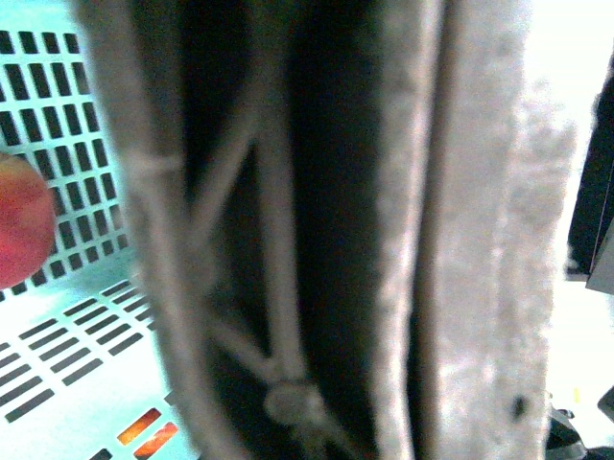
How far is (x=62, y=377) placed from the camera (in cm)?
21.8

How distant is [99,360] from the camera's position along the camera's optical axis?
226 millimetres

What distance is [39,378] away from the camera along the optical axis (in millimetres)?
217

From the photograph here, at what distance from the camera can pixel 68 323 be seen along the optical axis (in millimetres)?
252

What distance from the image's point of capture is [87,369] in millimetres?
222

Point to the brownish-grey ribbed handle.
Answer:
[460, 241]

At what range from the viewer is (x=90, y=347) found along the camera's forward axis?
23.5 centimetres

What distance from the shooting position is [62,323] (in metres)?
0.25

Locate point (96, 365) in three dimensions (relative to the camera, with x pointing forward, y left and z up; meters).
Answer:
(0.223, 0.124, -0.077)

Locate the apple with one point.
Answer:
[19,225]

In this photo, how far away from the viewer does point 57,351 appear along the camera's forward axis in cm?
23.3
